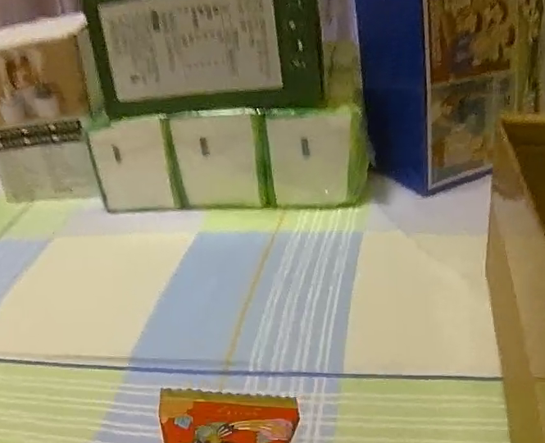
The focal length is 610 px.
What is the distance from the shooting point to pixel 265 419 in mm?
152

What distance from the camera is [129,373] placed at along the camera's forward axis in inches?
15.58

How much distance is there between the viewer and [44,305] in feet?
1.567

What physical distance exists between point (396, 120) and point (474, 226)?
12.6cm

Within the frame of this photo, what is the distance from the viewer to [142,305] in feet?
1.518

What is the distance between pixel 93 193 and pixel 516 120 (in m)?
0.433

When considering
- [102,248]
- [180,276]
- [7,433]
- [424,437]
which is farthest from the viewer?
[102,248]

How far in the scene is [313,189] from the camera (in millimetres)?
562

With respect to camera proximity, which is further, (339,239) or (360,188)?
(360,188)

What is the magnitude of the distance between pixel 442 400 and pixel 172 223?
31.7cm

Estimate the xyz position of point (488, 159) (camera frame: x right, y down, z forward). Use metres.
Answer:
(0.217, -0.069, 0.597)

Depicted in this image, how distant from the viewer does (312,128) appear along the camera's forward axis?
1.747 ft

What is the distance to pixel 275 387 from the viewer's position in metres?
0.373

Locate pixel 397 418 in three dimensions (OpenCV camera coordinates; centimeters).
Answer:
(7.4, 11.3, 34.0)

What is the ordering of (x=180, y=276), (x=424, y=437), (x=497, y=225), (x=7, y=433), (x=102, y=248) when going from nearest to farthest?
(x=424, y=437), (x=7, y=433), (x=497, y=225), (x=180, y=276), (x=102, y=248)

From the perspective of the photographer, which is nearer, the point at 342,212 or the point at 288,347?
the point at 288,347

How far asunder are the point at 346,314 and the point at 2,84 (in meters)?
0.422

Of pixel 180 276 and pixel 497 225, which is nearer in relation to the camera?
pixel 497 225

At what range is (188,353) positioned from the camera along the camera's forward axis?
16.12 inches

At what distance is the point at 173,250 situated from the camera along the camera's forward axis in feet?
1.742

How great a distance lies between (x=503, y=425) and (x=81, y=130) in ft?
1.569

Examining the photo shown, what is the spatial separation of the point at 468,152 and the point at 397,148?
0.070 m

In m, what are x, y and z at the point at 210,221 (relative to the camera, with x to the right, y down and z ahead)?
(-0.057, -0.001, 0.568)
